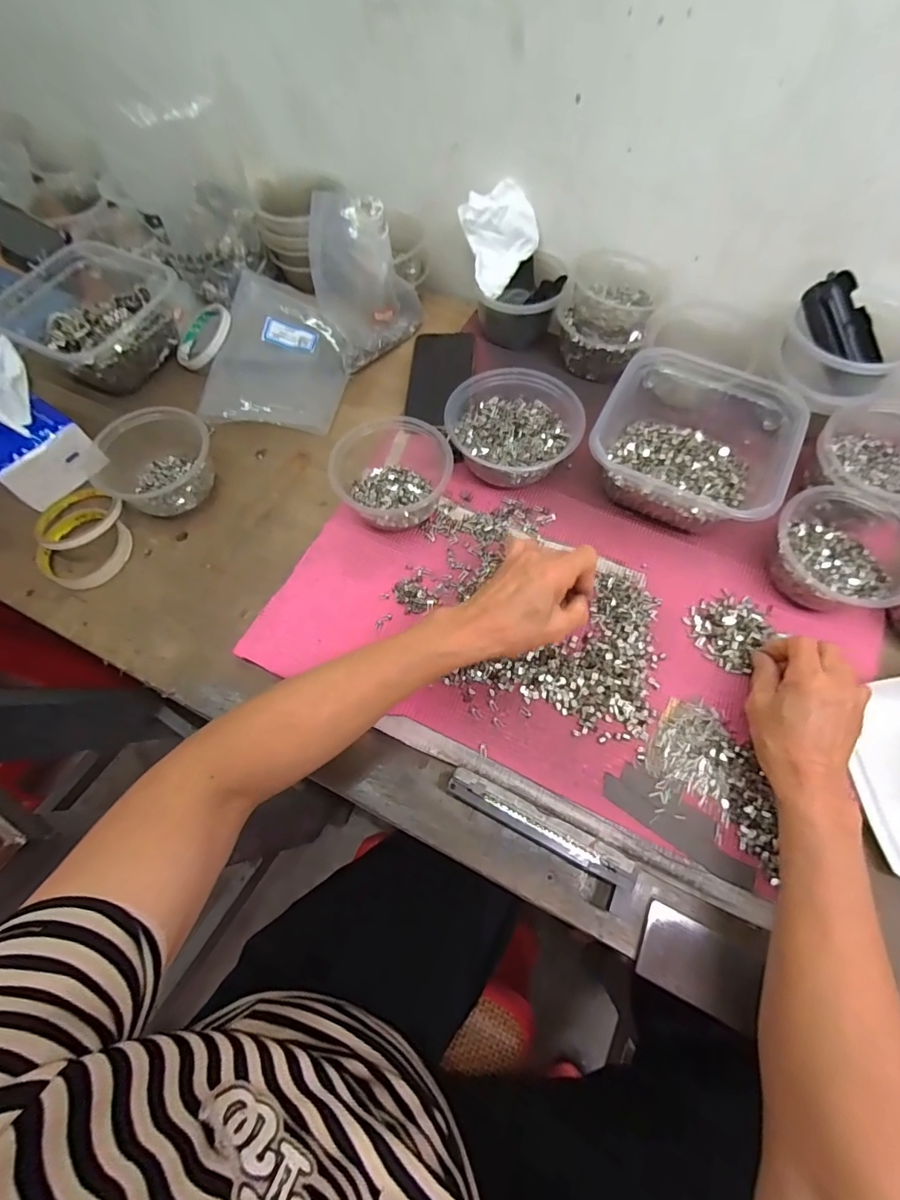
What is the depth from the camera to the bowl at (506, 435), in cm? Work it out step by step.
Edges: (444, 427), (585, 427)
Real size across the view: about 14.7 cm
Apparent size = 585 - 444 = 141 px
Focal length: about 490 px
Depth = focal length * real size / apparent size = 490 * 14.7 / 141 = 51.1 cm
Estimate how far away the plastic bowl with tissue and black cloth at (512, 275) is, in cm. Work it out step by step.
Edges: (499, 182), (532, 346)
Real size across the view: about 19.8 cm
Apparent size = sqrt((532 - 499)^2 + (346 - 182)^2) = 167 px
Depth = focal length * real size / apparent size = 490 * 19.8 / 167 = 58.1 cm
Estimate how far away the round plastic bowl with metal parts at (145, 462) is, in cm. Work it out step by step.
Edges: (91, 480), (215, 480)
Real size across the view: about 12.9 cm
Apparent size = 215 - 91 = 124 px
Depth = focal length * real size / apparent size = 490 * 12.9 / 124 = 51.0 cm
